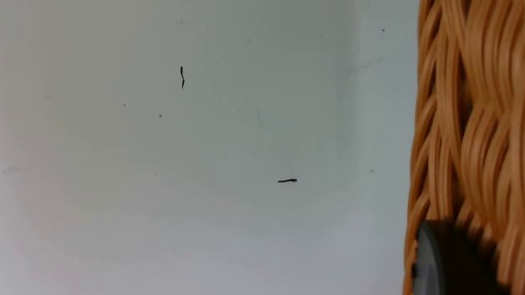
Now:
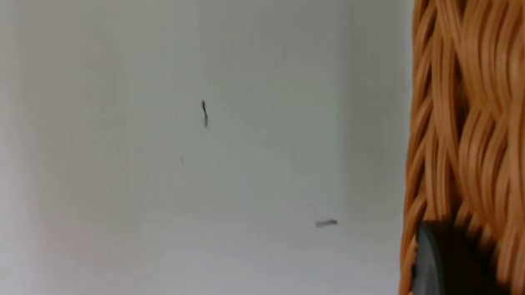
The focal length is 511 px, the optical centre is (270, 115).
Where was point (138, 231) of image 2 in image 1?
[121, 176]
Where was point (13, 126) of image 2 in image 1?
[17, 78]
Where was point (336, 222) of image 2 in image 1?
[296, 180]
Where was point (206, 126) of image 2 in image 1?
[183, 89]
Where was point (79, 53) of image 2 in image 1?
[75, 19]
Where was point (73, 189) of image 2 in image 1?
[65, 135]
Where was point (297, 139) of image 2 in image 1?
[263, 105]
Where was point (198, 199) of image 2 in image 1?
[174, 152]
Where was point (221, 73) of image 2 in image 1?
[198, 43]
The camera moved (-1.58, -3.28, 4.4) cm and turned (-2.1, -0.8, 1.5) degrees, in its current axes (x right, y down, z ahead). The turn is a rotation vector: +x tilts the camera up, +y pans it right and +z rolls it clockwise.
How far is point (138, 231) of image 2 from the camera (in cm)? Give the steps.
In image 1: (121, 176)
Lens distortion: small
With the camera's turn undone = (121, 176) rotated by (2.1, 0.8, -1.5) degrees = (131, 161)
Shift in y = 161 - 231 = -70 px
Pixels from centre = 161 - 115 = 46 px
Depth = (focal length * move down - pixels from centre * move ahead) / shift = (511 * (-3.28) - 46 * 4.4) / (-70) = (-1676.08 - 202.4) / (-70) = -1878.48 / (-70) = 26.8 cm
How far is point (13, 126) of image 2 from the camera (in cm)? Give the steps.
In image 1: (17, 78)
Lens distortion: small
With the camera's turn undone = (17, 78) rotated by (2.1, 0.8, -1.5) degrees = (24, 66)
Shift in y = 66 - 126 = -60 px
Pixels from centre = 66 - 115 = -49 px
Depth = (focal length * move down - pixels from centre * move ahead) / shift = (511 * (-3.28) - (-49) * 4.4) / (-60) = (-1676.08 - (-215.6)) / (-60) = -1460.48 / (-60) = 24.3 cm
